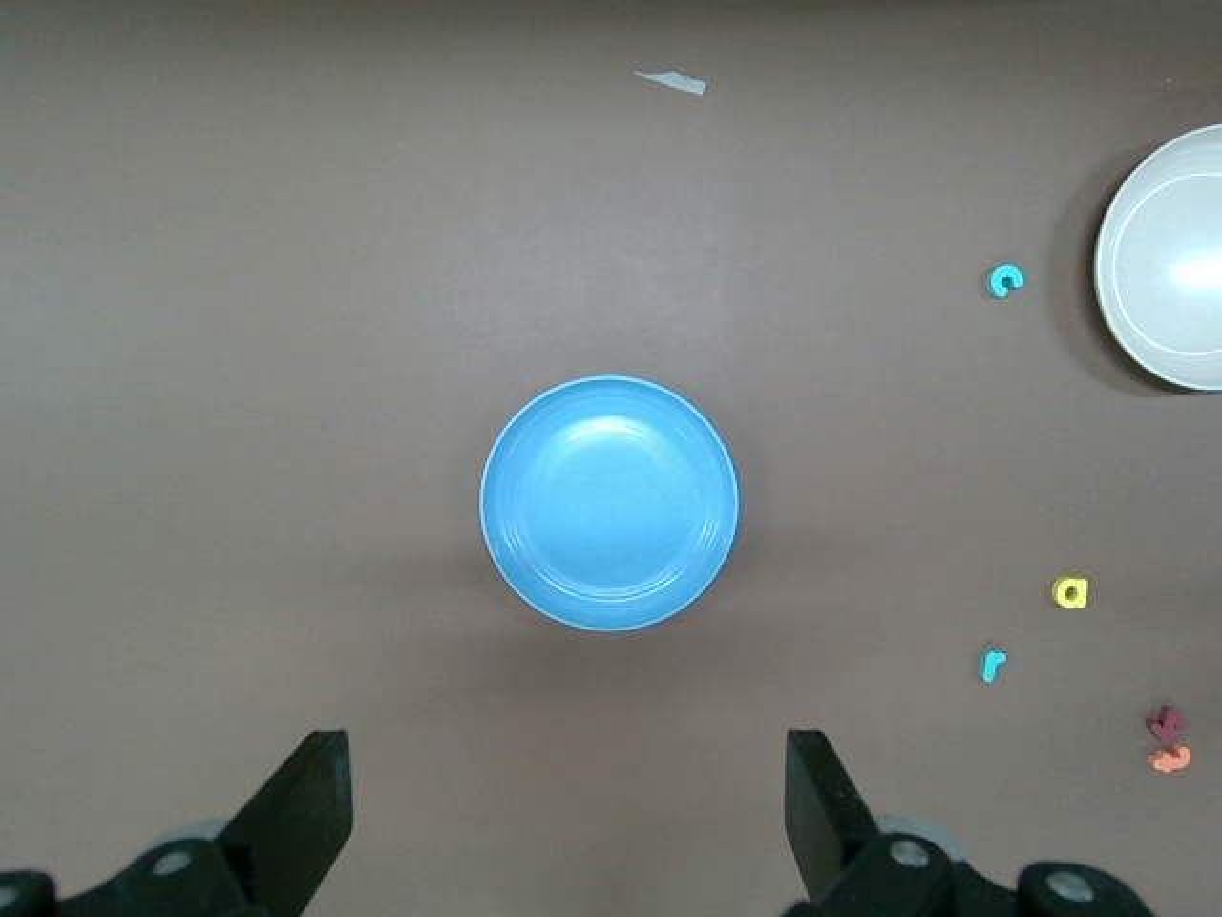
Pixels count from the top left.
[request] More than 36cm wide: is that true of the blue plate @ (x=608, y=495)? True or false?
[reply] false
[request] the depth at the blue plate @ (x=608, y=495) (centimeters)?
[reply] About 58.6cm from the camera.
